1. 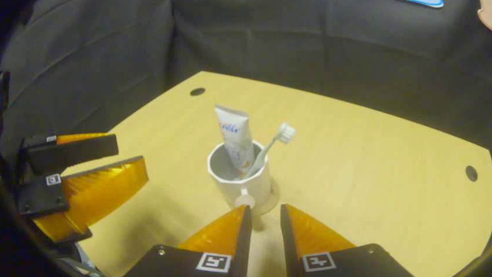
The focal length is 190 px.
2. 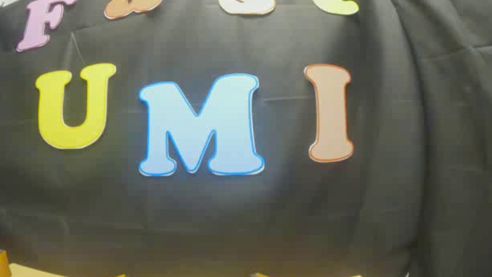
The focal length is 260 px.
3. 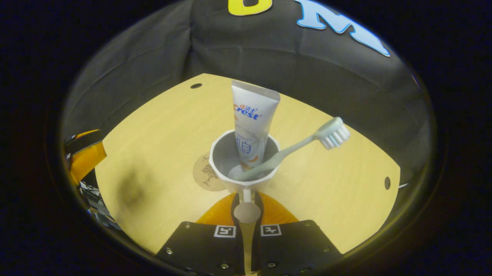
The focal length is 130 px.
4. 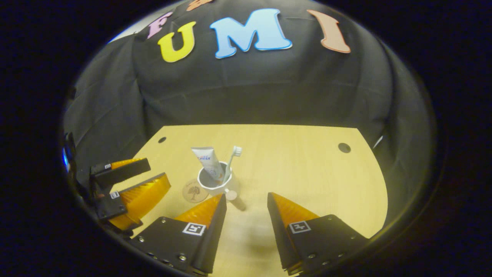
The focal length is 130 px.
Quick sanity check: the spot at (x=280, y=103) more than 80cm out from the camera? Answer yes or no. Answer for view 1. No
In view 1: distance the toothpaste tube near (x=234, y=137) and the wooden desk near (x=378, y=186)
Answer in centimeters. 28.6
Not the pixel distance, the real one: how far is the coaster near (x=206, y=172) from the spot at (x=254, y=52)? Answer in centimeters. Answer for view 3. 59.3
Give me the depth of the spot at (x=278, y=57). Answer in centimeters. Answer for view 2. 77.3
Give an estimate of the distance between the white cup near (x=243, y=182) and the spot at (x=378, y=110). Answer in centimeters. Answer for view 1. 48.2
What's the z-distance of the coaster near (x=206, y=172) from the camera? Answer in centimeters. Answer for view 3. 23.8
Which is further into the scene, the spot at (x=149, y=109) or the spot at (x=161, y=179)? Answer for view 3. spot at (x=149, y=109)
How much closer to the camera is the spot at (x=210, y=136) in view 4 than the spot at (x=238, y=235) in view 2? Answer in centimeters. 14.1
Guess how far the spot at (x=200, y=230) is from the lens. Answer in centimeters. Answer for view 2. 67.9
